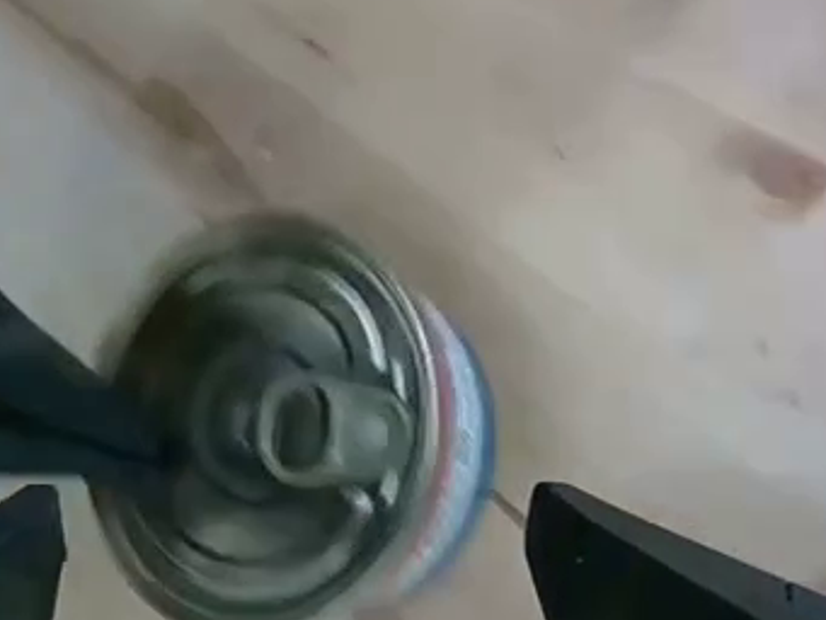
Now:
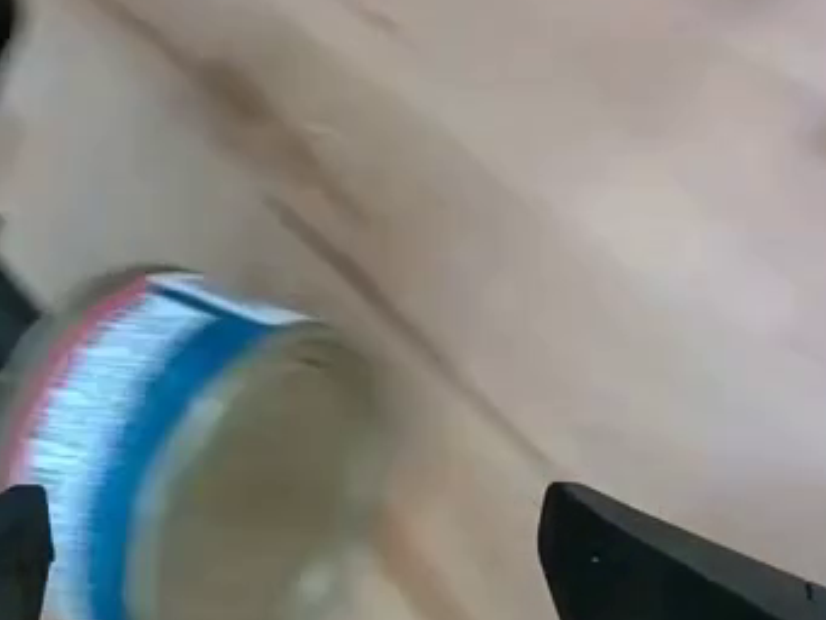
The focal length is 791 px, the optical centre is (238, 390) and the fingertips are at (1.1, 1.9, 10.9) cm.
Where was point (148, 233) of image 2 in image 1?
[88, 259]
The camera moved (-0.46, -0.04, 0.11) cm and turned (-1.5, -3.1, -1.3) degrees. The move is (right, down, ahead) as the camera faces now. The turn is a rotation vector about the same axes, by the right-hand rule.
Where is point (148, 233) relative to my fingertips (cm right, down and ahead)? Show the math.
Match in image 1: (88, 259)
Lens distortion: small, but the point shifts too little to triangulate reliably
Depth by eye ≈ 25.4 cm
Right of the camera = (x - centre x) · depth / focal length = (148 - 238) · 25.4 / 791 = -2.9 cm
Down from the camera = (y - centre y) · depth / focal length = (233 - 390) · 25.4 / 791 = -5.0 cm
From the fingertips = (right, down, depth) - fingertips = (-2.9, -5.0, 25.4) - (1.1, 1.9, 10.9) = (-4.0, -6.9, 14.5) cm
Is that point where the fingertips would close? no
